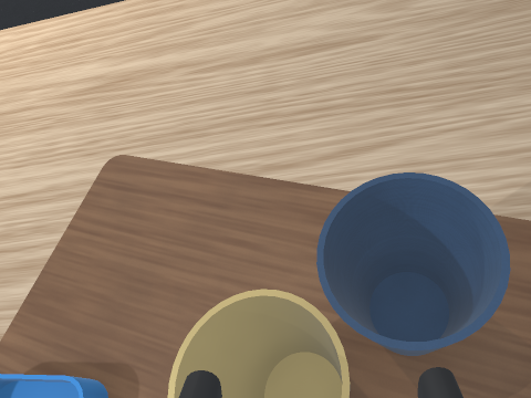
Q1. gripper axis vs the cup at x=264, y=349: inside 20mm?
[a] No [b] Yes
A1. a

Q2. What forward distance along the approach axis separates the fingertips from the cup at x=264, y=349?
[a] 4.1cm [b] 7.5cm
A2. b

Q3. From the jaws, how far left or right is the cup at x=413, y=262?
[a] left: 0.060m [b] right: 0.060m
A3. b

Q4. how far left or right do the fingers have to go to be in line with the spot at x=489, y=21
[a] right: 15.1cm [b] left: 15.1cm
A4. a

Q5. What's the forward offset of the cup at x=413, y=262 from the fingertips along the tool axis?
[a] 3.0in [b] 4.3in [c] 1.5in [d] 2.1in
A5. b

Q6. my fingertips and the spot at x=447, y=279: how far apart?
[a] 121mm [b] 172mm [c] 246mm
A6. a

